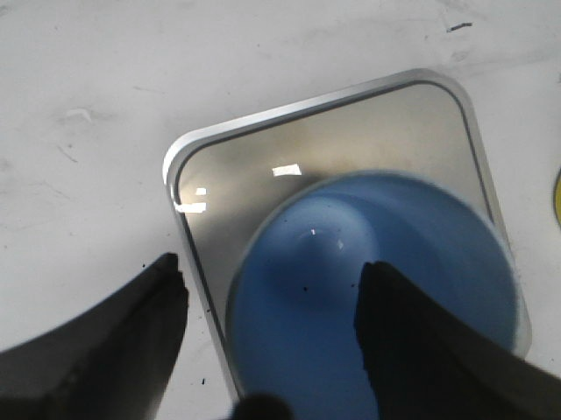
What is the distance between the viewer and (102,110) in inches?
8.40

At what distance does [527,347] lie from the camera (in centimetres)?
24.4

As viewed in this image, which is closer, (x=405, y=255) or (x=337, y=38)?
(x=405, y=255)

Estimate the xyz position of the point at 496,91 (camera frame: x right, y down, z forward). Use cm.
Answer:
(11.8, -5.4, 23.8)

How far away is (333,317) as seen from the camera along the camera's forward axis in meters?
0.192

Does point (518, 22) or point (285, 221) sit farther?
point (518, 22)

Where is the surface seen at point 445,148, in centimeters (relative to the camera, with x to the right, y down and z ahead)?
(7.4, -1.9, 19.4)

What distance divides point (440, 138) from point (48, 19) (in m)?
0.194

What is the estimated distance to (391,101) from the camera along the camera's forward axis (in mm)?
189

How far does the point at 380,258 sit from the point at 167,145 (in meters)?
0.117

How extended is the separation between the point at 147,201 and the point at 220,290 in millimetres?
64

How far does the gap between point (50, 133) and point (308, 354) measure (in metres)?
0.161

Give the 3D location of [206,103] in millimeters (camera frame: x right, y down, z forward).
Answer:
(-38, -44, 218)

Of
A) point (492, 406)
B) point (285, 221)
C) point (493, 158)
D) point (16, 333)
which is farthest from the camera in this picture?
point (493, 158)

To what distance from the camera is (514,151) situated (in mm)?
240

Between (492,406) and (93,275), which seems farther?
(93,275)

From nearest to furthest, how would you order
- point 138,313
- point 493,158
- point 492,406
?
point 492,406, point 138,313, point 493,158

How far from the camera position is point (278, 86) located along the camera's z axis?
0.222 meters

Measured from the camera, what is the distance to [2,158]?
0.208 meters

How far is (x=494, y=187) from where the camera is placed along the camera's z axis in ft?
0.783

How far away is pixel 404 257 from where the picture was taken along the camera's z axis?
0.629 feet

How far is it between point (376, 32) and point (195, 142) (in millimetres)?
116

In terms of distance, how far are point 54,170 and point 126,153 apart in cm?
3.5
